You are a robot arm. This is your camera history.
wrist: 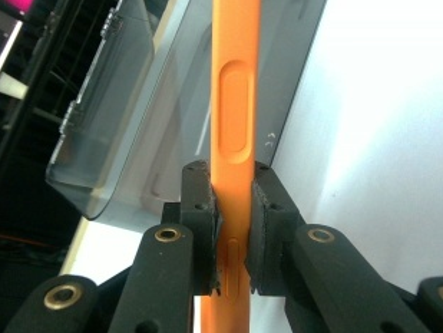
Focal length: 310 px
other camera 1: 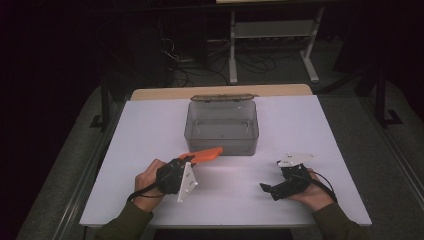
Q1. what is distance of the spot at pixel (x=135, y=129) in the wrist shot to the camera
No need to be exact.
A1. 15 cm.

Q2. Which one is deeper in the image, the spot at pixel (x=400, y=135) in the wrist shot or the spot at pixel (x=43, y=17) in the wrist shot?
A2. The spot at pixel (x=43, y=17) in the wrist shot.

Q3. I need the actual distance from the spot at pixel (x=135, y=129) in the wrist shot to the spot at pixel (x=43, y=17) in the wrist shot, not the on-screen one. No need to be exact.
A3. 168 cm.

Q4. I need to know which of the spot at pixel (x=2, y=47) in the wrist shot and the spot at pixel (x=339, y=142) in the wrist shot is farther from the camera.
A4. The spot at pixel (x=2, y=47) in the wrist shot.

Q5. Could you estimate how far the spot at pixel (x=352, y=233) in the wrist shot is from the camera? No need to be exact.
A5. 16 cm.

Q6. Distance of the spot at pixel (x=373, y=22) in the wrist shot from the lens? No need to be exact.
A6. 20 cm.

